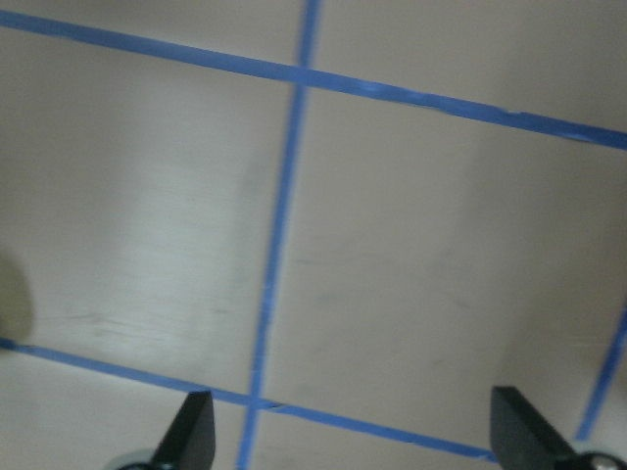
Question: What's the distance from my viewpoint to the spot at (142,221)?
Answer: 0.32 m

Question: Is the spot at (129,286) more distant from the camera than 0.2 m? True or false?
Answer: true

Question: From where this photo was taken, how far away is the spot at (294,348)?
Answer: 0.33 m

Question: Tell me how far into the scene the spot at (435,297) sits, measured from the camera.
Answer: 0.31 m

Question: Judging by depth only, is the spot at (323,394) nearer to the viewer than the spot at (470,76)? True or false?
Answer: false

